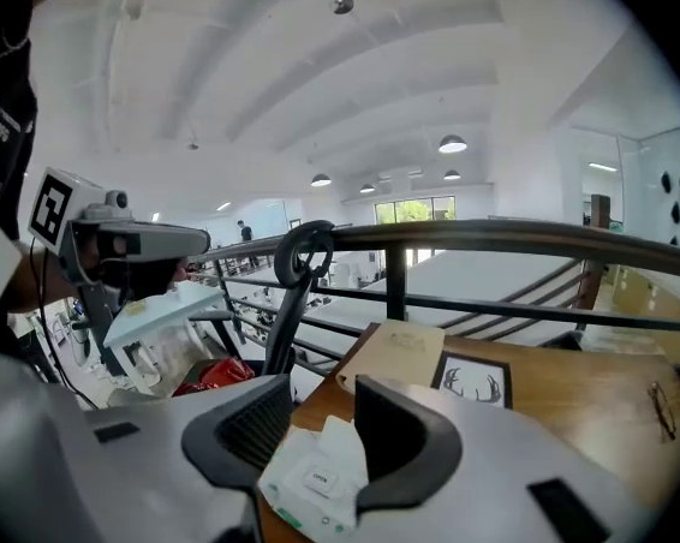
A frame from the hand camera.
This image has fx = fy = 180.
(1) Where along the depth axis is the metal railing @ (478, 240), counting from the camera?
a: 77 centimetres
b: 38 centimetres
c: 155 centimetres
Solution: b
(2) Distance of the surface at (252, 142) from the lens?
a: 652 centimetres
b: 371 centimetres
c: 211 centimetres
d: 1148 centimetres
Solution: b
(3) Distance from the surface at (239, 132) to the metal railing @ (478, 240)?
a: 494 centimetres
b: 109 centimetres
c: 232 centimetres
Solution: a
(4) Which is nearer to us in this shot, the surface at (196, 139) or the surface at (239, 132)?
a: the surface at (196, 139)
b: the surface at (239, 132)
Solution: a
(5) Estimate how far from the lens the surface at (407, 135) is.
a: 418 centimetres
b: 878 centimetres
c: 199 centimetres
Solution: a
(6) Could you check which is nearer to the camera, the surface at (317, 114) or the surface at (382, 330)?
a: the surface at (317, 114)
b: the surface at (382, 330)
Solution: b
